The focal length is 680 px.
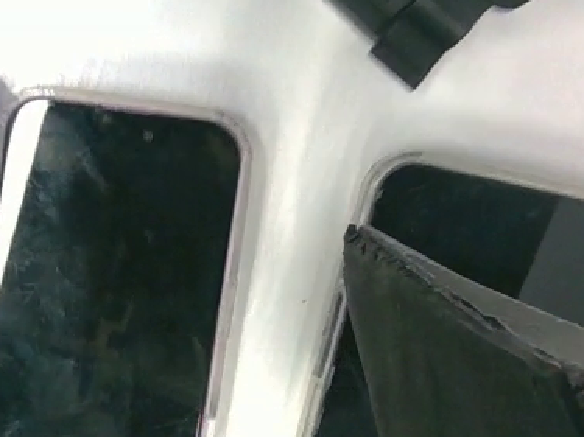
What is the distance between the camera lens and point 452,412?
0.342 ft

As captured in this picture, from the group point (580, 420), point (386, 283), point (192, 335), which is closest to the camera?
point (580, 420)

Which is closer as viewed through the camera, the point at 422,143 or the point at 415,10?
the point at 415,10

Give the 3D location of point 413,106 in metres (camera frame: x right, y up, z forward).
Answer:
(0.034, 0.033, 0.203)

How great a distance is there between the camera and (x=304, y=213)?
20.5cm

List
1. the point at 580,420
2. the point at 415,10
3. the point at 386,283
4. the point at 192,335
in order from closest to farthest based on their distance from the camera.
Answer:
the point at 580,420
the point at 386,283
the point at 415,10
the point at 192,335

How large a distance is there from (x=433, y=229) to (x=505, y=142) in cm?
3.3

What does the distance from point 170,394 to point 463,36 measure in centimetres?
12.9

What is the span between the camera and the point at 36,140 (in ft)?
0.624

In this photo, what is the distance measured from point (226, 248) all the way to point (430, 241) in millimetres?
57

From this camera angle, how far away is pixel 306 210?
0.672ft

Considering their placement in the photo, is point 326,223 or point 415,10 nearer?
point 415,10

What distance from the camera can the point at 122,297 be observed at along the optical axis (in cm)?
19.4

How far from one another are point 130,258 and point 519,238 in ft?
0.359

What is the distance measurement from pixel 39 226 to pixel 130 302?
1.38 inches

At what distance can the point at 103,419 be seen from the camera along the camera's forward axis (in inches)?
7.79

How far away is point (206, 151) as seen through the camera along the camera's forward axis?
19.4 centimetres

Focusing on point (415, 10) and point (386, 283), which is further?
point (415, 10)

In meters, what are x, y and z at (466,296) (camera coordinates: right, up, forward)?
(0.025, -0.011, 0.109)

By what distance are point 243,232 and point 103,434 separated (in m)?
0.073

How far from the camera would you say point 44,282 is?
19.2 cm

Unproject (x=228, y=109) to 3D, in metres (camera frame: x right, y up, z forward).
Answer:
(-0.019, 0.032, 0.198)

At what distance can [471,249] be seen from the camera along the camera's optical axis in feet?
0.666
